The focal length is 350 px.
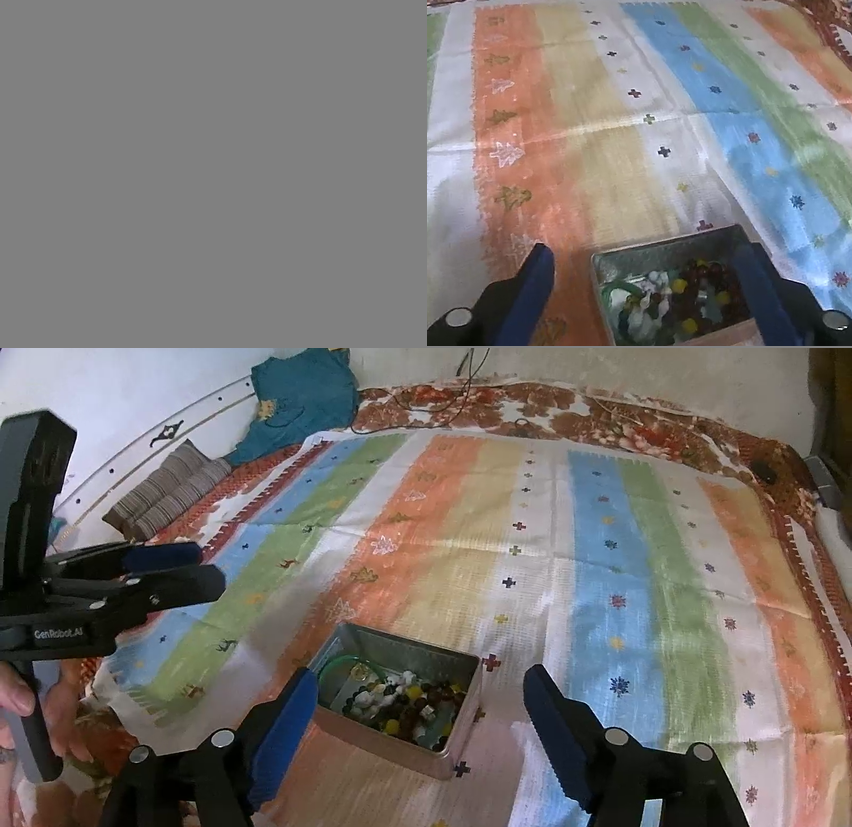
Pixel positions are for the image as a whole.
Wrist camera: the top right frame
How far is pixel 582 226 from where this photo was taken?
14.21 inches

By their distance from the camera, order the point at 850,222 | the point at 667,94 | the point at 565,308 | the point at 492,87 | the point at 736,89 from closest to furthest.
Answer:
the point at 565,308 < the point at 850,222 < the point at 492,87 < the point at 667,94 < the point at 736,89

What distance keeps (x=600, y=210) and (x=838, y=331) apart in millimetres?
320

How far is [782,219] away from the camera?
403 mm

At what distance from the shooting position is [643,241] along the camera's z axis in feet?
1.186

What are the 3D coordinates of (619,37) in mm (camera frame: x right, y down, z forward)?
(-38, -250, 619)

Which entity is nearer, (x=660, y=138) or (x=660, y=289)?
(x=660, y=289)

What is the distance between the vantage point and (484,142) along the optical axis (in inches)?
16.07

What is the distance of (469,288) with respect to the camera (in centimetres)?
28.8

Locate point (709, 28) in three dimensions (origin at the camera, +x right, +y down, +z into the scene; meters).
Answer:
(0.154, -0.317, 0.718)

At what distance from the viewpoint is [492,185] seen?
372 mm

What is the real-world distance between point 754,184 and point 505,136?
32.3 cm

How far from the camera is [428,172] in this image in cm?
36.1

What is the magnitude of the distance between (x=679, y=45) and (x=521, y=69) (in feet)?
0.978

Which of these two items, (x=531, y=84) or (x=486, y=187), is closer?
(x=486, y=187)

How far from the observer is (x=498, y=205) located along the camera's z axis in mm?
356

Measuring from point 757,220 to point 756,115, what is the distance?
20.4cm
